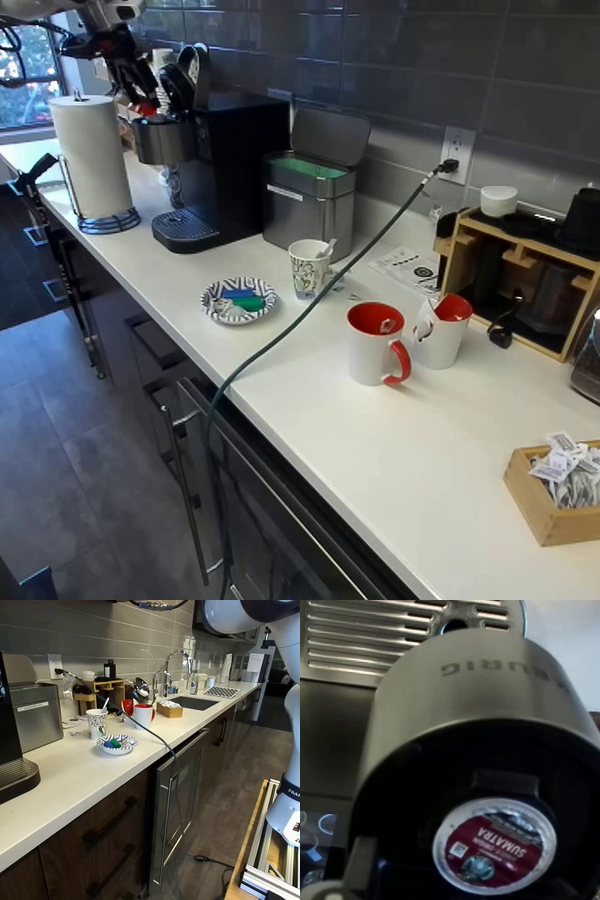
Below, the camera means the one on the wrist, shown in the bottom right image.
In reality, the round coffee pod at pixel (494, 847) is 0.051 m wide.
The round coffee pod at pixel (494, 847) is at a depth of 0.188 m.
